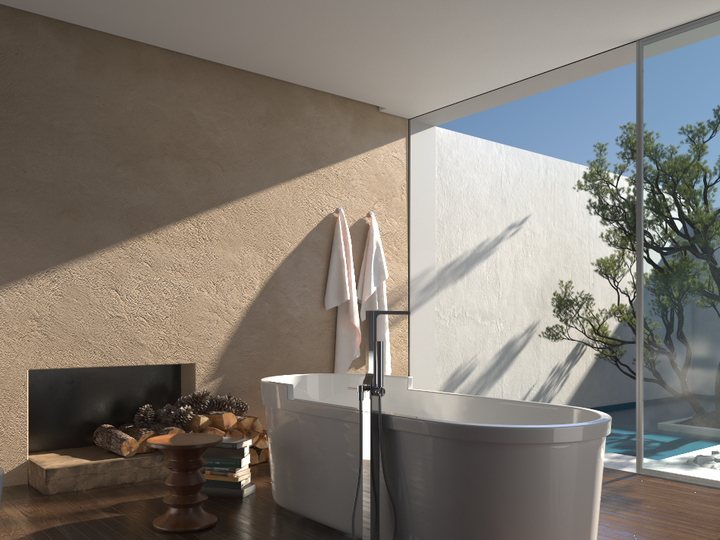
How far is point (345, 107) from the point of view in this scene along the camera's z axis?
6095 mm

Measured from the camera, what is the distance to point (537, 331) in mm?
7712

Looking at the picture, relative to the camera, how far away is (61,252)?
14.6 feet

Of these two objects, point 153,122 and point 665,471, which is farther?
point 153,122

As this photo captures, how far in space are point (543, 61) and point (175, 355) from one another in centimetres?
351

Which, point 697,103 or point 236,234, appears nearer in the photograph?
point 697,103

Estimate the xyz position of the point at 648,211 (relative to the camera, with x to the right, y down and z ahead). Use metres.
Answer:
(1.98, -0.39, 4.69)

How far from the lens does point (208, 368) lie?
5.07m

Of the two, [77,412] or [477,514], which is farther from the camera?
[77,412]

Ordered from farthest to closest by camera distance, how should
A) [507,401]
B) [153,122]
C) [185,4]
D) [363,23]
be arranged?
[153,122] → [363,23] → [185,4] → [507,401]

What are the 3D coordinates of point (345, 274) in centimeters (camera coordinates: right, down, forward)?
(-12, 4, 580)

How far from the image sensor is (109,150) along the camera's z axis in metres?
4.71

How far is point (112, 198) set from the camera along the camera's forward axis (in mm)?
4698

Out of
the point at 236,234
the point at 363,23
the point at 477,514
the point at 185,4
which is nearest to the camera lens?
the point at 477,514

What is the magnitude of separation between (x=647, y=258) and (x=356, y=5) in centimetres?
255

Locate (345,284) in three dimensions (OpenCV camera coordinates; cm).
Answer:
(-12, 13, 579)

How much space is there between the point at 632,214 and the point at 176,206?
14.3ft

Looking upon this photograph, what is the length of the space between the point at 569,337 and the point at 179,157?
15.3ft

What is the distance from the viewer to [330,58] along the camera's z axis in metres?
5.11

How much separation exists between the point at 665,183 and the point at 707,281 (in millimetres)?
720

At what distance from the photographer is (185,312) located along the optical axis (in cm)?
498

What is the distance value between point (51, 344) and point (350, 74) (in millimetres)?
3000

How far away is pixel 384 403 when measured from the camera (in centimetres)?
413
